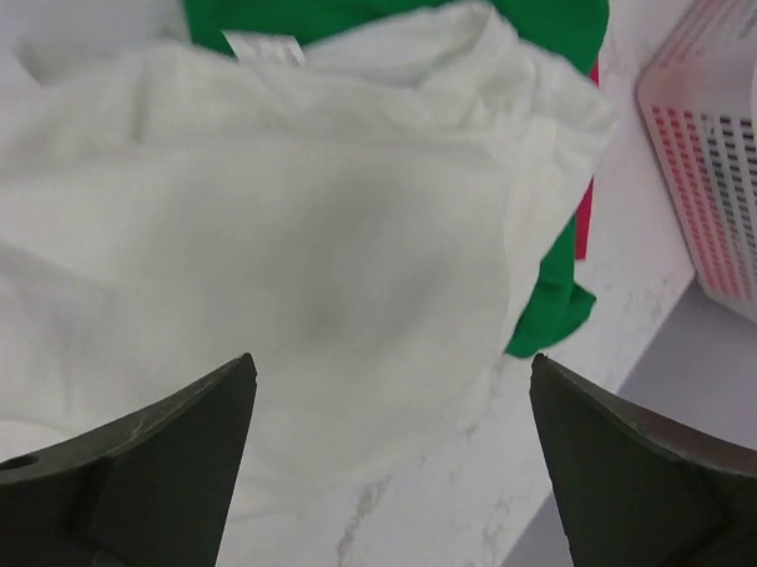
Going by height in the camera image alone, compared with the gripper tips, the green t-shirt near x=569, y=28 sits higher.
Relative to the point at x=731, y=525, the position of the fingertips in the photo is higher.
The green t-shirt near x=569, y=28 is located 20 cm from the end effector's fingertips.
